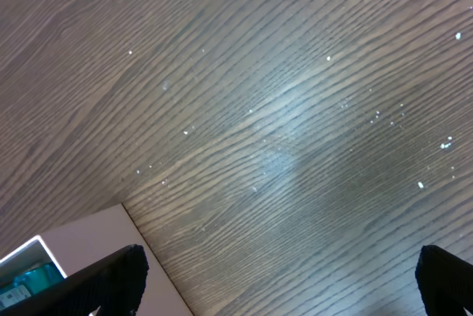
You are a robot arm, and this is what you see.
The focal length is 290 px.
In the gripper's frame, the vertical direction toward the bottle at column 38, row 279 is down.
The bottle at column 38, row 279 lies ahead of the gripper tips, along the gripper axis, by 17 centimetres.
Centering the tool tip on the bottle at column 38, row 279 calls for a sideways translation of 28 centimetres to the left.
